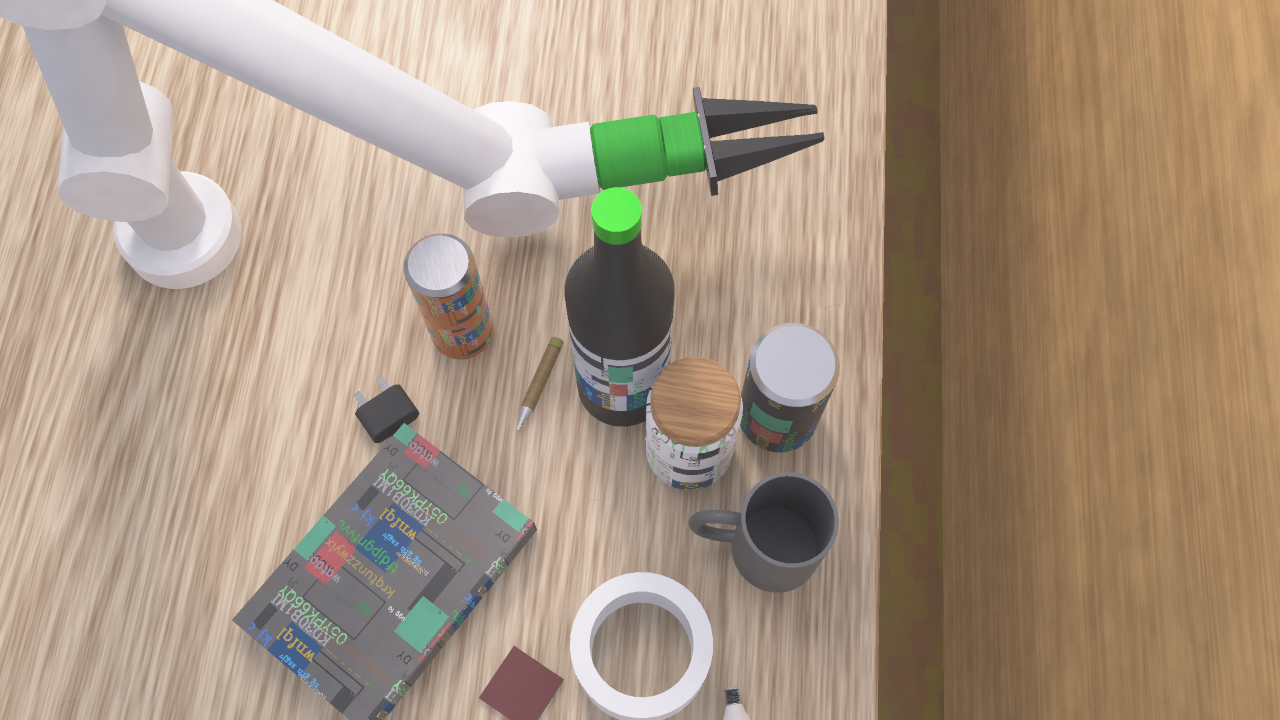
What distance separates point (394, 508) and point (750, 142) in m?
0.401

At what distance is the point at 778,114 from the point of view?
96.4 centimetres

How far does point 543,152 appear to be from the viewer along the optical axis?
36.79 inches

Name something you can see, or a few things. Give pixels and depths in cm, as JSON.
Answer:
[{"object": "charger", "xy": [385, 411], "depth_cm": 96.2}, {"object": "jar", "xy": [692, 422], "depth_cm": 84.7}]

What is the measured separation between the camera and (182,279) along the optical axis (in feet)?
3.298

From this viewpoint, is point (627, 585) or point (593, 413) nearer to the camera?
point (627, 585)

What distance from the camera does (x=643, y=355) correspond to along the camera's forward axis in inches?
33.11

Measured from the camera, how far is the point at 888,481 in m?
1.834

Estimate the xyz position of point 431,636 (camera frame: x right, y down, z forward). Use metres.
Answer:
(-0.156, 0.207, 0.892)

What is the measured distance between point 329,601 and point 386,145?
0.345 meters

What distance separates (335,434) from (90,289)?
0.258m

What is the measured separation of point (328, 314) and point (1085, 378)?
0.761 metres

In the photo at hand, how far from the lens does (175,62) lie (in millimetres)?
1109

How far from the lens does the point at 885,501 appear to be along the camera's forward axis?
1823 mm

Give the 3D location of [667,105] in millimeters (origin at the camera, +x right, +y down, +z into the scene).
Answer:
(25, -233, 1092)

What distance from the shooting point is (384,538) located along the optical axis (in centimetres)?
91.9

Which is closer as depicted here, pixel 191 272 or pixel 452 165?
pixel 452 165

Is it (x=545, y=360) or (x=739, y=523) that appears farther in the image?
(x=545, y=360)
